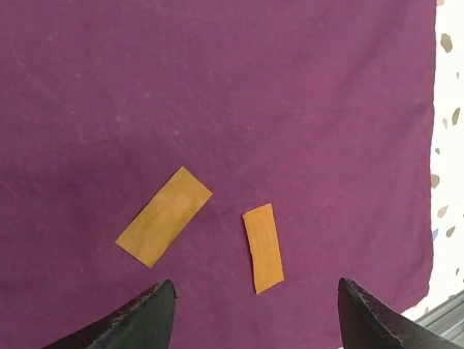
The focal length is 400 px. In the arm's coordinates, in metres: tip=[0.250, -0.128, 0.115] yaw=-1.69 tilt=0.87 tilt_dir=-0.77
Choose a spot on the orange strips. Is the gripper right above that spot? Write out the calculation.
Orange strips: pixel (163, 230)
Where the gripper would land: (159, 233)
Error right in the picture ≈ 0.003 m
Error up in the picture ≈ 0.002 m
Picture right, in the arm's axes = (cos(yaw), sin(yaw)) = (cos(-1.69), sin(-1.69)) = (-0.119, -0.993)
Picture up, in the arm's axes = (-sin(yaw), cos(yaw)) = (0.993, -0.119)
Move = error right × picture right + error up × picture up = 0.003 × (-0.119, -0.993) + 0.002 × (0.993, -0.119) = (0.002, -0.003) m
Target = tip + move = (0.250, -0.128) + (0.002, -0.003) = (0.252, -0.131) m
Distance to move = √(0.002² + (-0.003)²) = 0.004 m
Lined up (within 0.02 m)? 0.004 < 0.02, so yes
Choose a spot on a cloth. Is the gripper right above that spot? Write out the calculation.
Cloth: pixel (200, 69)
Where the gripper would land: (159, 233)
Error right in the picture ≈ 0.028 m
Error up in the picture ≈ 0.092 m
Picture right, in the arm's axes = (cos(yaw), sin(yaw)) = (cos(-1.69), sin(-1.69)) = (-0.119, -0.993)
Picture up, in the arm's axes = (-sin(yaw), cos(yaw)) = (0.993, -0.119)
Move = error right × picture right + error up × picture up = 0.028 × (-0.119, -0.993) + 0.092 × (0.993, -0.119) = (0.088, -0.039) m
Target = tip + move = (0.250, -0.128) + (0.088, -0.039) = (0.338, -0.167) m
Distance to move = √(0.088² + (-0.039)²) = 0.096 m
Lined up (within 0.02 m)? 0.096 ≥ 0.02, so no
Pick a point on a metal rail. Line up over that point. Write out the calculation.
Metal rail: pixel (438, 318)
Where the gripper would land: (159, 233)
Error right in the picture ≈ 0.315 m
Error up in the picture ≈ -0.141 m
Picture right, in the arm's axes = (cos(yaw), sin(yaw)) = (cos(-1.69), sin(-1.69)) = (-0.119, -0.993)
Picture up, in the arm's axes = (-sin(yaw), cos(yaw)) = (0.993, -0.119)
Move = error right × picture right + error up × picture up = 0.315 × (-0.119, -0.993) + (-0.141) × (0.993, -0.119) = (-0.177, -0.296) m
Target = tip + move = (0.250, -0.128) + (-0.177, -0.296) = (0.073, -0.424) m
Distance to move = √((-0.177)² + (-0.296)²) = 0.345 m
Already lined up (within 0.02 m)? 0.345 ≥ 0.02, so no
